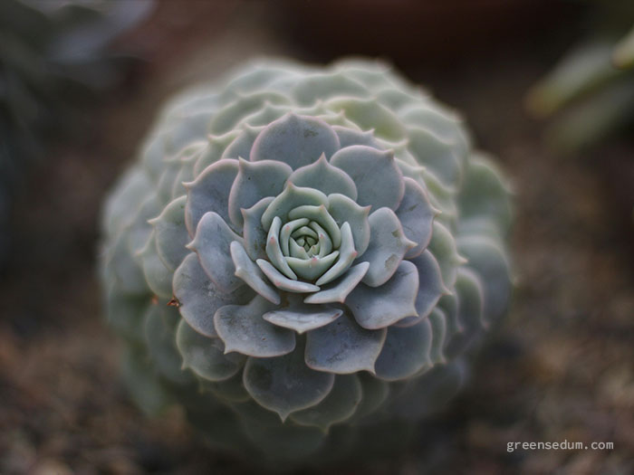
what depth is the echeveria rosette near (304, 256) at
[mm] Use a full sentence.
The echeveria rosette near (304, 256) lies at roughly 270 millimeters from the camera.
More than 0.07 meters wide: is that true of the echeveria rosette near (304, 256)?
yes
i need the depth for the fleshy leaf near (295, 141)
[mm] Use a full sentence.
Measured from the camera, the fleshy leaf near (295, 141) is 284 millimeters away.
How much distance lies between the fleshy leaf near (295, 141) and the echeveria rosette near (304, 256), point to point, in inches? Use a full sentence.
A straight line from the fleshy leaf near (295, 141) to the echeveria rosette near (304, 256) would be 1.5 inches long.
